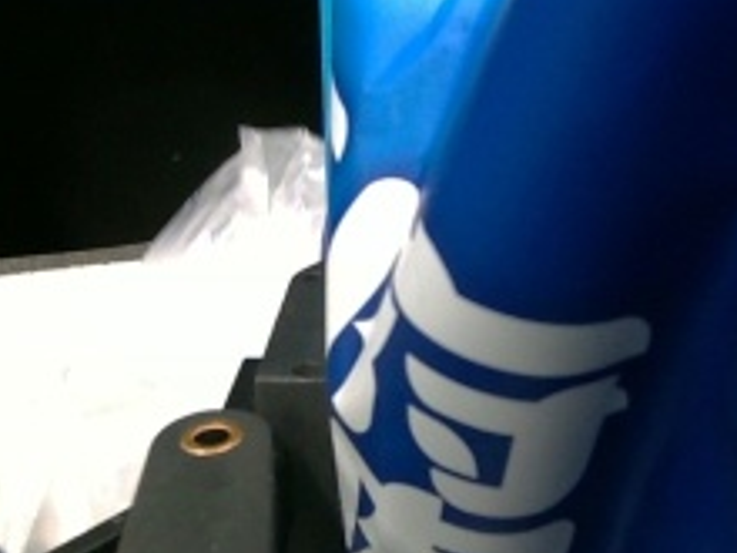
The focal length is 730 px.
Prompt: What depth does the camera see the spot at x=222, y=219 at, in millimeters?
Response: Maybe 229 millimeters.

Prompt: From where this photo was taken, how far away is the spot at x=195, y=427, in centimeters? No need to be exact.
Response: Looks like 8 centimeters.

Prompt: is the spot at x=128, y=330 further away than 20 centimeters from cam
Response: yep

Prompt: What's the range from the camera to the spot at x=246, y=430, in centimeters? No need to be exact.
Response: Around 8 centimeters.

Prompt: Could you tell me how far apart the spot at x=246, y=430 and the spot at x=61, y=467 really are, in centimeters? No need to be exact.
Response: About 22 centimeters apart.

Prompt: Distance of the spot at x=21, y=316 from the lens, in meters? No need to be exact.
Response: Roughly 0.33 meters from the viewpoint.

